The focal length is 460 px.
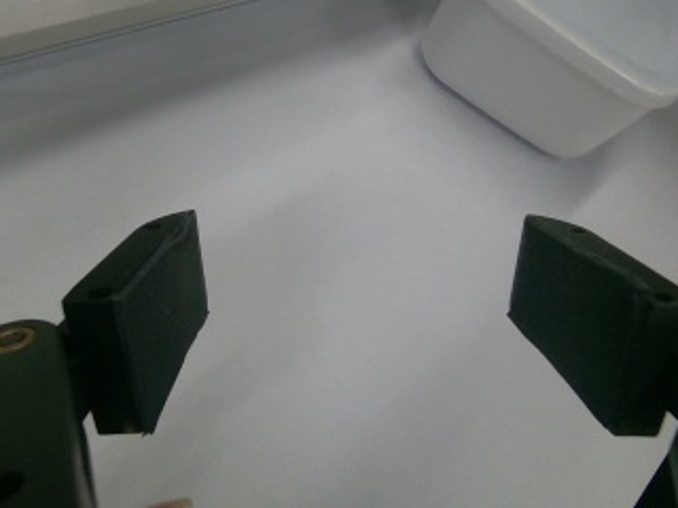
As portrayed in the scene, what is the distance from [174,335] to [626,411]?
0.274 ft

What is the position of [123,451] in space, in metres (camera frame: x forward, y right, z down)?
(0.143, -0.068, 0.063)

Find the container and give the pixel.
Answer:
[568,73]

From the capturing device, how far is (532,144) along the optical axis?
0.869ft

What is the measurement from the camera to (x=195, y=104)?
203 millimetres

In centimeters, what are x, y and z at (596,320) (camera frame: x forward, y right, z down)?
(8.5, 4.7, 1.2)

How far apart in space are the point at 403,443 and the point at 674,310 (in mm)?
121

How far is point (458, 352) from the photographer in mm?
197

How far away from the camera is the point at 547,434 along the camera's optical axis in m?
0.195

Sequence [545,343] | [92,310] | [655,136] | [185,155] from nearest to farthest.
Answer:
[92,310] → [545,343] → [185,155] → [655,136]

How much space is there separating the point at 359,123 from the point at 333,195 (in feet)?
0.151

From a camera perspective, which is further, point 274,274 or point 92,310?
point 274,274

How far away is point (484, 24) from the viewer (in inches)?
9.02

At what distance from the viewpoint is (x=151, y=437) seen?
147 millimetres

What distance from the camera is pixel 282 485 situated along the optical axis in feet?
0.505

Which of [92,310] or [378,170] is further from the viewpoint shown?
[378,170]

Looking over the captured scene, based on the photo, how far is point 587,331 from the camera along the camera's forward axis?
0.286ft

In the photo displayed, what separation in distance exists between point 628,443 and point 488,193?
5.16 inches
